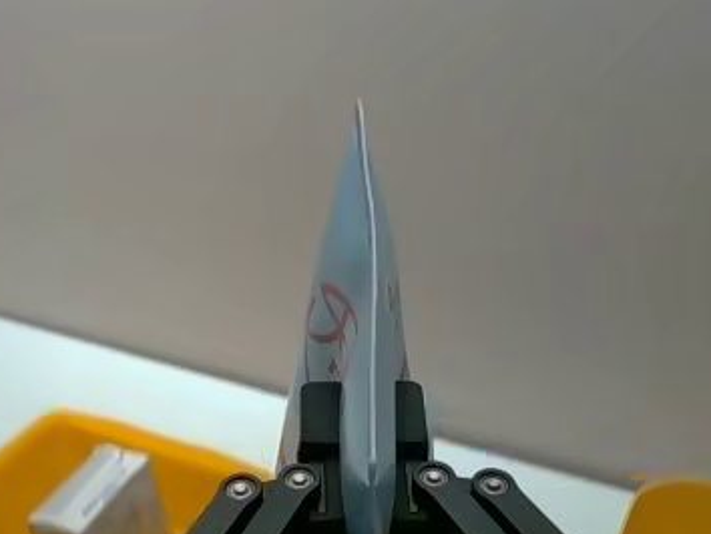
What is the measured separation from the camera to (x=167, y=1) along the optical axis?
51.9cm

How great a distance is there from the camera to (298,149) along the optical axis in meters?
0.526

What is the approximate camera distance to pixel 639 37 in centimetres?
40.8

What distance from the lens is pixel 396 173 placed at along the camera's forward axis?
0.503m

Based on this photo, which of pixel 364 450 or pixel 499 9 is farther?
pixel 499 9

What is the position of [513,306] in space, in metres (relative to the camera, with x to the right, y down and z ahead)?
(0.100, 0.025, 0.508)

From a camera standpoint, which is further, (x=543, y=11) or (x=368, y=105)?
(x=368, y=105)

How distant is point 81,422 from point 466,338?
0.257 meters

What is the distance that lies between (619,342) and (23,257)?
513mm

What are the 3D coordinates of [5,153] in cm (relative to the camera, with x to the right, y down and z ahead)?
(-29.2, -9.4, 65.2)

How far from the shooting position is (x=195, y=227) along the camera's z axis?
59.6 centimetres

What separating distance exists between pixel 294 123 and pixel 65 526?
288mm

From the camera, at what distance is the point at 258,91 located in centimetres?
51.9

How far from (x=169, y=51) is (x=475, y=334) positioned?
0.918 feet

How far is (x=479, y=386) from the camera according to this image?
1.795 feet

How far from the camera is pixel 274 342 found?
0.614m

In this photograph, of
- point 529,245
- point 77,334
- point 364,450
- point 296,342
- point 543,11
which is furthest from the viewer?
point 77,334

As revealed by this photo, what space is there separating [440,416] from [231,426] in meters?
0.162

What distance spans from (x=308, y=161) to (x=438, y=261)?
0.108 m

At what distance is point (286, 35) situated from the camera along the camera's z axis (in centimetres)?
49.3

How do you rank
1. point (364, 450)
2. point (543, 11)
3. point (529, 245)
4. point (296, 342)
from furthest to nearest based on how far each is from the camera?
1. point (296, 342)
2. point (529, 245)
3. point (543, 11)
4. point (364, 450)

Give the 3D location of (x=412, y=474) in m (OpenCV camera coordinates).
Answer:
(0.011, 0.041, 0.153)

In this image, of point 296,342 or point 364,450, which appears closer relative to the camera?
point 364,450
